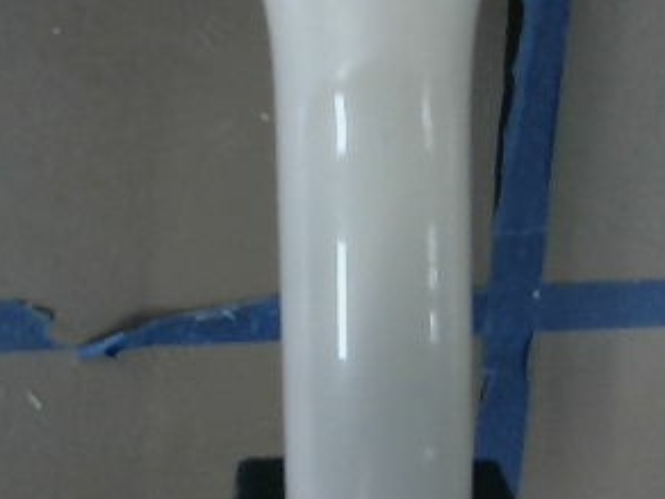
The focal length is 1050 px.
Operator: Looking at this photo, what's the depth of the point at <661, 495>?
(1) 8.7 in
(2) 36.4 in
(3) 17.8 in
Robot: (1)
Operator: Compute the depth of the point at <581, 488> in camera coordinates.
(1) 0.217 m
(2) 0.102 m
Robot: (1)
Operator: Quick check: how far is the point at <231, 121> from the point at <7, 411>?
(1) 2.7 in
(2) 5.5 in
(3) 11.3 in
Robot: (1)
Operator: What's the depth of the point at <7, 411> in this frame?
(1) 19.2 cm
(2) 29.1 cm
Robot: (1)
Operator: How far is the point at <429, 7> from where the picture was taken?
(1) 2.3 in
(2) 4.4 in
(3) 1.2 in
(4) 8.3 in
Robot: (2)
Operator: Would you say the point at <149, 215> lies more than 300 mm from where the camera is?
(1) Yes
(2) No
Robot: (2)
